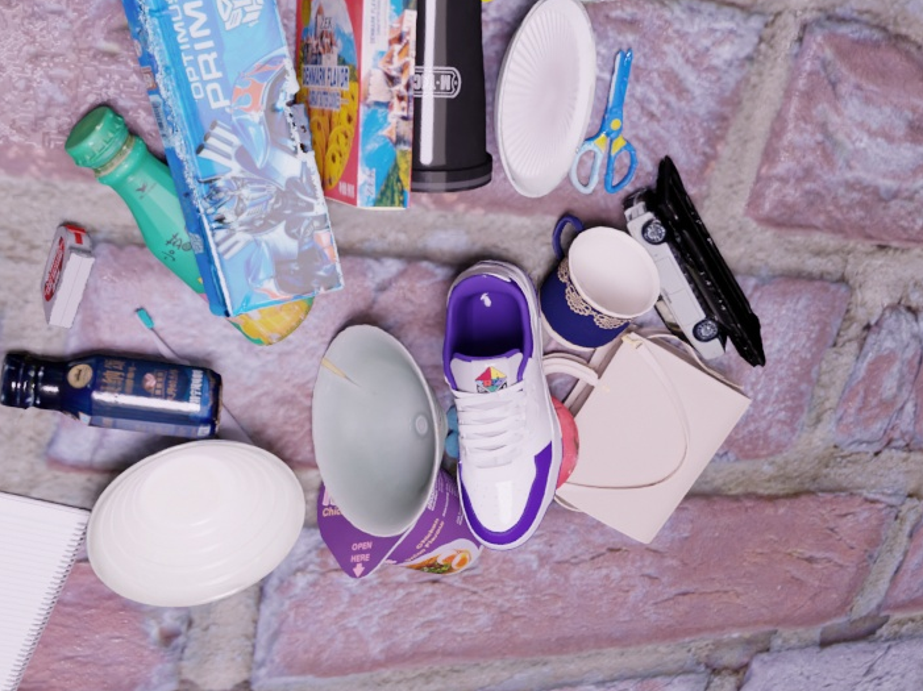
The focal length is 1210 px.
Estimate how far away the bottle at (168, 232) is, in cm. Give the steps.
Edge pixels: (73, 125), (292, 332)
Actual span parallel to the image plane ≈ 22.0 cm
Apparent span = √((292 − 73)² + (332 − 125)²) = 301 px
Distance from the camera = focal length × actual span ÷ apparent span = 1210 × 22.0 ÷ 301 = 88.4 cm
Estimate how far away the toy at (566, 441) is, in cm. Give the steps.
Edge pixels: (449, 408), (580, 449)
Actual span parallel to the image plane ≈ 12.2 cm
Apparent span = √((580 − 449)² + (449 − 408)²) = 137 px
Distance from the camera = focal length × actual span ÷ apparent span = 1210 × 12.2 ÷ 137 = 107.8 cm
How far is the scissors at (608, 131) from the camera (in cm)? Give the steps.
Edge pixels: (633, 52), (576, 188)
Actual span parallel to the image plane ≈ 12.5 cm
Apparent span = √((633 − 576)² + (188 − 52)²) = 147 px
Distance from the camera = focal length × actual span ÷ apparent span = 1210 × 12.5 ÷ 147 = 102.9 cm
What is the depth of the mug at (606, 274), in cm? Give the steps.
Edge pixels: (573, 216), (573, 349)
Actual span parallel to the image plane ≈ 11.6 cm
Apparent span = 349 − 216 = 133 px
Distance from the camera = focal length × actual span ÷ apparent span = 1210 × 11.6 ÷ 133 = 105.5 cm
